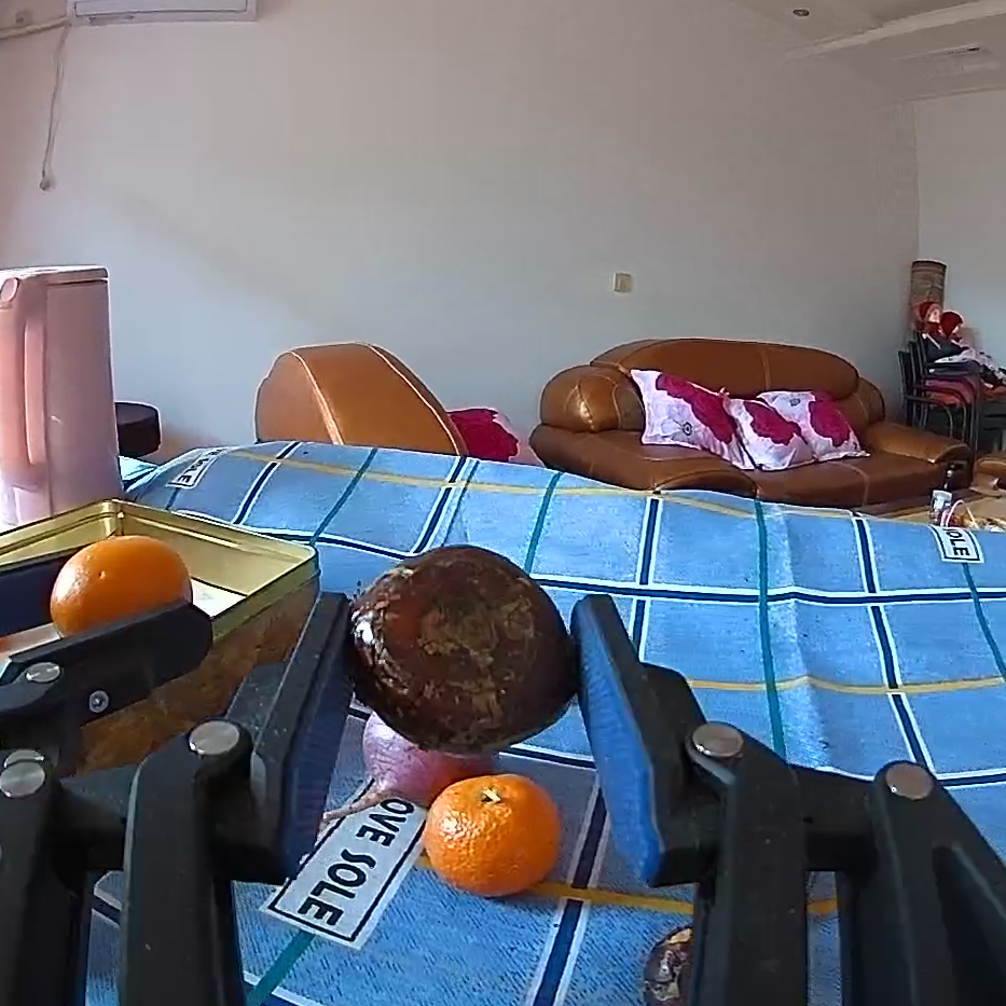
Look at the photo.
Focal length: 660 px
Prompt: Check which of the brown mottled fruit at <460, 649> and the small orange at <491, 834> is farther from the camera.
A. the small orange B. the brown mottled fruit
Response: A. the small orange

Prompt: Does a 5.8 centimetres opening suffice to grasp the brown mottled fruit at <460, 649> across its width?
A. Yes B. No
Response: A. Yes

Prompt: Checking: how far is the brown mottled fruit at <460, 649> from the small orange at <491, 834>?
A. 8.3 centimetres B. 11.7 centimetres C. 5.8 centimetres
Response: B. 11.7 centimetres

